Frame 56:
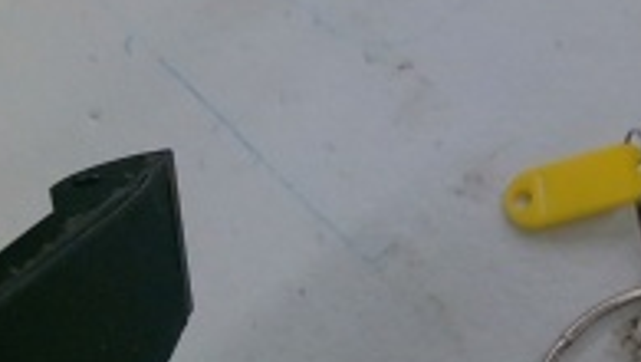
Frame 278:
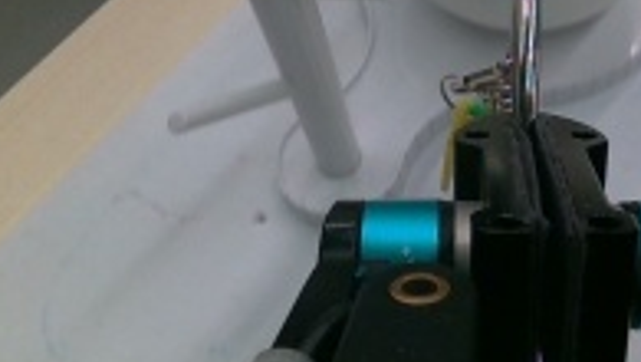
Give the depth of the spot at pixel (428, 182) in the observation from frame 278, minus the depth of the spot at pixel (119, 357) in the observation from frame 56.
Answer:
245mm
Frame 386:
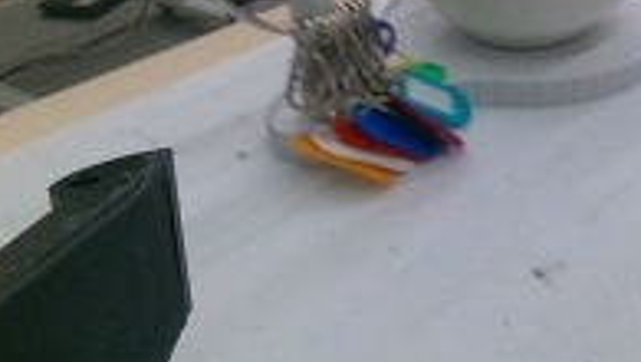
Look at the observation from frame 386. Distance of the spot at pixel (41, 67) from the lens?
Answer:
1863mm
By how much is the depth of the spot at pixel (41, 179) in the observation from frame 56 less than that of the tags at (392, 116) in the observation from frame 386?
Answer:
46mm
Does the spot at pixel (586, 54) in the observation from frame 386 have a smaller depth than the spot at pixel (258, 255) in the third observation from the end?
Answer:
No
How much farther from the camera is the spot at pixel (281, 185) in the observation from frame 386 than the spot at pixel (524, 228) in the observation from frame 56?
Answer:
105mm
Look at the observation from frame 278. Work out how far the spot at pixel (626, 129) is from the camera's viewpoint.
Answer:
317mm
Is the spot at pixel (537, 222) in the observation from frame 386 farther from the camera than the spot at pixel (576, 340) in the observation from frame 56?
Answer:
Yes
